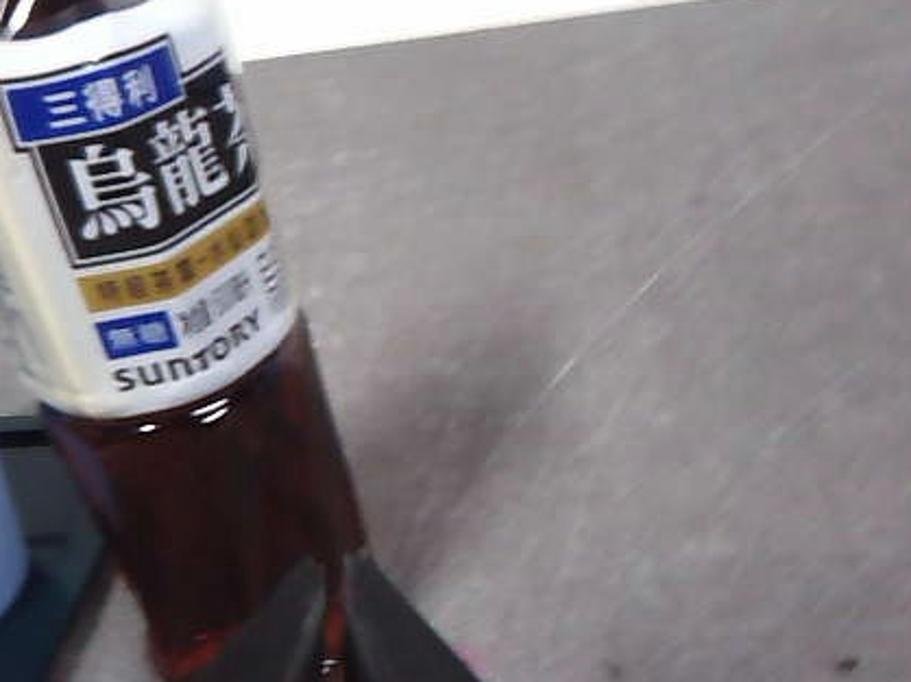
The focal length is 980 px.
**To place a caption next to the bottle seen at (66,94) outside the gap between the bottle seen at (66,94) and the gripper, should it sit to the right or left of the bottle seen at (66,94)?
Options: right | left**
left

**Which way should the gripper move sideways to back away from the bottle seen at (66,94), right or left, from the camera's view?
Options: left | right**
right

